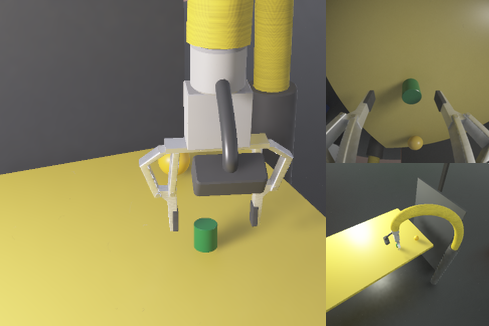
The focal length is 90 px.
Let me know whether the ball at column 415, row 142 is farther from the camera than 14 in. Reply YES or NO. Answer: NO
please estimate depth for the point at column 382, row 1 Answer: About 3.2 in
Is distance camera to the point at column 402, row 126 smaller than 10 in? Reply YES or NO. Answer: YES
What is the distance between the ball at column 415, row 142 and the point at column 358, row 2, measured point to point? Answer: About 11.8 in
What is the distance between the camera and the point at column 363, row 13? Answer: About 3.4 in
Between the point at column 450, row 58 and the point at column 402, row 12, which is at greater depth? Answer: The point at column 450, row 58
